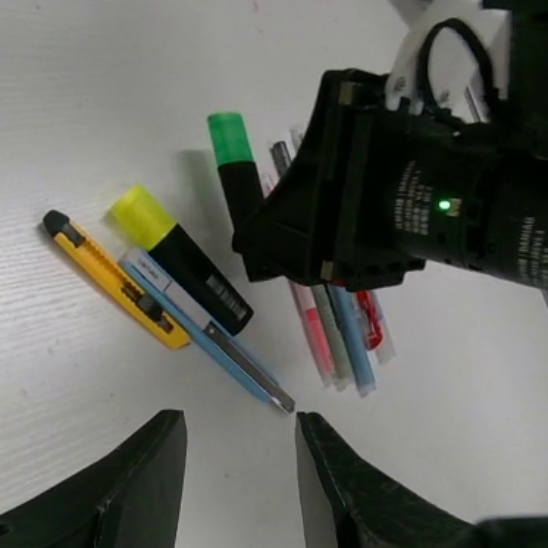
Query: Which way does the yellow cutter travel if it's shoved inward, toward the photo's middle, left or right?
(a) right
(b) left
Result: (a)
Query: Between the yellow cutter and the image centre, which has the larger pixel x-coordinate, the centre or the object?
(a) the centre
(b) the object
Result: (a)
